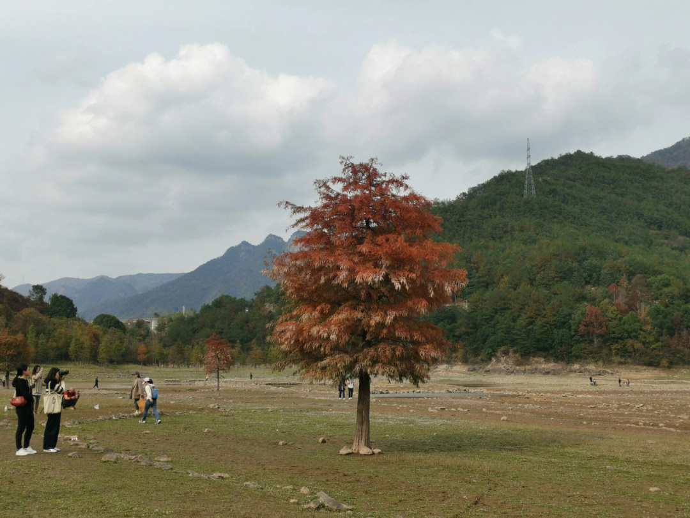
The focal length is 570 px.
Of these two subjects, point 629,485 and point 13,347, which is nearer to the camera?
point 629,485

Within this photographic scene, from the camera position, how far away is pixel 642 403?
1823 inches

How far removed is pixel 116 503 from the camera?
401 inches

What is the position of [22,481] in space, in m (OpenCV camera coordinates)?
(-6.52, 4.49, 11.61)

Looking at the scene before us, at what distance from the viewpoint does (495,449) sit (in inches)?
767

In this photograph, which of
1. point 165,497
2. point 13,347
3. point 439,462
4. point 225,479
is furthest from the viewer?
point 13,347

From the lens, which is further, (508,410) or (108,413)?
(508,410)

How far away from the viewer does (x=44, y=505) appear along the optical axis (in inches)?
390

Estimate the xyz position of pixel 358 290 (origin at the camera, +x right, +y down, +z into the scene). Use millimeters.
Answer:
(444, 1002, 18547)

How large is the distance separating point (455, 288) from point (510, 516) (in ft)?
27.6

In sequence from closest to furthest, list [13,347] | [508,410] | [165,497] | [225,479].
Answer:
1. [165,497]
2. [225,479]
3. [508,410]
4. [13,347]

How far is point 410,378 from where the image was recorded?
61.7 ft

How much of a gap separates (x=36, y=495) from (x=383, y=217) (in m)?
12.2

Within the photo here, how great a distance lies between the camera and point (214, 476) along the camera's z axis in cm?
1325

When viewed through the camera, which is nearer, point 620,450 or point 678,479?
point 678,479

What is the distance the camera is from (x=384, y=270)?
17.3 meters

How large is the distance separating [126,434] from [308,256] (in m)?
9.81

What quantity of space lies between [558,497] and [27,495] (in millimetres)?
10562

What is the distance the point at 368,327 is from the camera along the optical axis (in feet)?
58.5

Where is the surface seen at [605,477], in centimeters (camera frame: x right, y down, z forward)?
(664, 556, 1462)

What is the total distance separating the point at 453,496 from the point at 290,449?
7.84 meters

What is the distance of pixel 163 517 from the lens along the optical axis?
9492 mm

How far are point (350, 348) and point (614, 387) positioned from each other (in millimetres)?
71539
